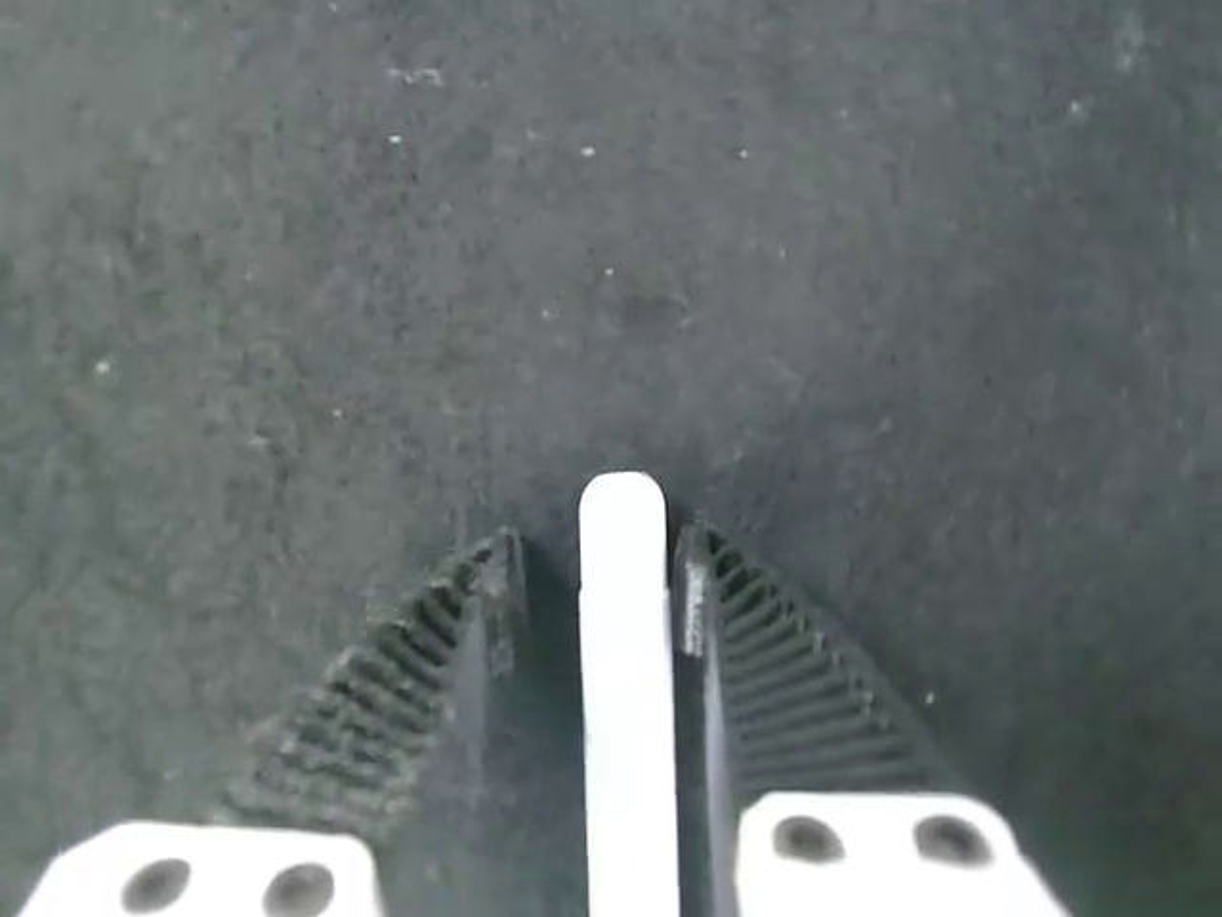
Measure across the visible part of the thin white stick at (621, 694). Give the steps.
Physical size: about 1.2 cm
Edge pixels: (583, 696), (673, 693)
Apparent size = sqrt((673 - 583)^2 + (696 - 693)^2) = 90 px
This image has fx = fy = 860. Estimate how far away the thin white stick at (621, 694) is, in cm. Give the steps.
Distance from the camera = focal length * physical size / apparent size = 860 * 1.2 / 90 = 11.5 cm
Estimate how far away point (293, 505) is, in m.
0.119
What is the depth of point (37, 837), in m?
0.123
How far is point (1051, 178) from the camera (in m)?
0.117
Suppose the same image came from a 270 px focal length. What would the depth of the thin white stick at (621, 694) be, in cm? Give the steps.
Distance from the camera = focal length * physical size / apparent size = 270 * 1.2 / 90 = 3.6 cm
